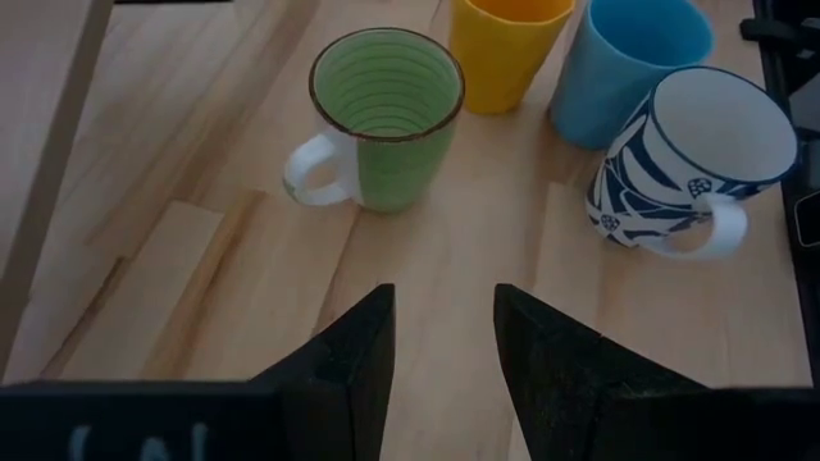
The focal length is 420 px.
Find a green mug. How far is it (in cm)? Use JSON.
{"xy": [383, 115], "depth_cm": 28.5}
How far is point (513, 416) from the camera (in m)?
0.26
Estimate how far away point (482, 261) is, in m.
0.30
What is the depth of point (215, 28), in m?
0.39
